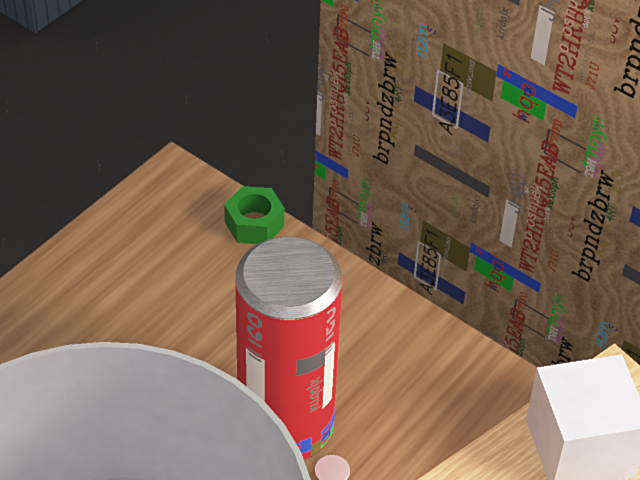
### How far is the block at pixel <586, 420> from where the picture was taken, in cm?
82 centimetres.

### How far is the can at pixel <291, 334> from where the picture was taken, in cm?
77 centimetres.

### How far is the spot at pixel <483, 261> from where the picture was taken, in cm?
117 centimetres.

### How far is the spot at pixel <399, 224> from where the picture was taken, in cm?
121 centimetres.

